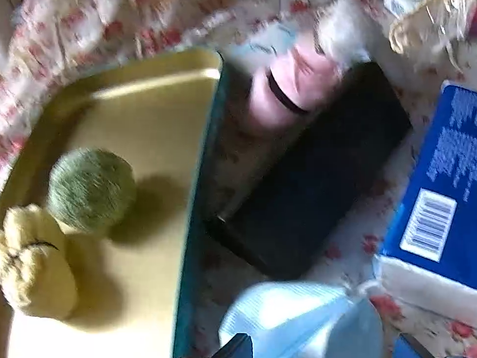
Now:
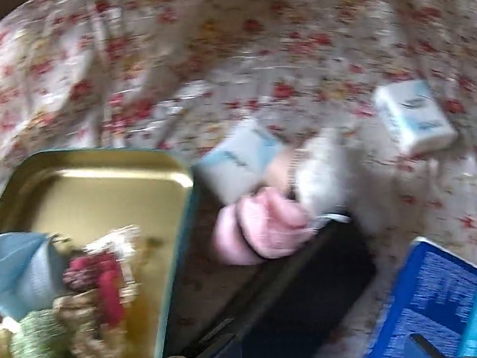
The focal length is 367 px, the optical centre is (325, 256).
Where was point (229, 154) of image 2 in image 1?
[257, 45]
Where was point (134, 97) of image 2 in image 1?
[163, 29]
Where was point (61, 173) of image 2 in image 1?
[96, 96]
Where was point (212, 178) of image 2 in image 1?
[241, 63]
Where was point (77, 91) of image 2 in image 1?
[108, 30]
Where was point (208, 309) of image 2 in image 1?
[245, 175]
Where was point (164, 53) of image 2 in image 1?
out of view
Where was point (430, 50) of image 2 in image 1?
out of view
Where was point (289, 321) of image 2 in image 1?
[327, 151]
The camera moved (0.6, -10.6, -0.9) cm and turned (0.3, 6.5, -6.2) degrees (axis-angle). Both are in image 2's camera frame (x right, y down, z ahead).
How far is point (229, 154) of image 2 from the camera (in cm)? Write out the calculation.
In image 1: (257, 45)
Lens distortion: too large to triangulate
Depth ≈ 27.9 cm
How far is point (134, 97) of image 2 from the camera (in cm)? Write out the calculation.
In image 1: (163, 29)
Lens distortion: too large to triangulate
Depth ≈ 30.2 cm
